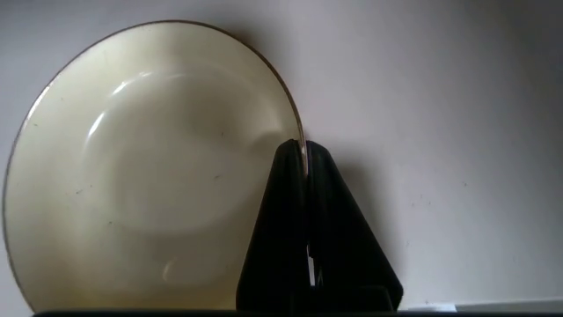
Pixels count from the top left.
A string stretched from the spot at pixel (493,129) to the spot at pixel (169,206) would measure 0.172m.
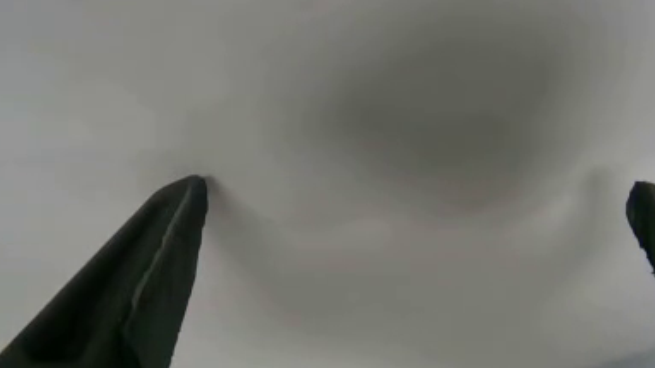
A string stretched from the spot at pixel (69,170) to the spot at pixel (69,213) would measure 0.022m.
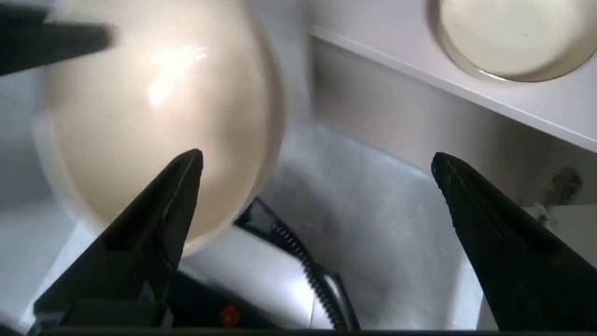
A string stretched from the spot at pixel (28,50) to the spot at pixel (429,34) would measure 0.331m.
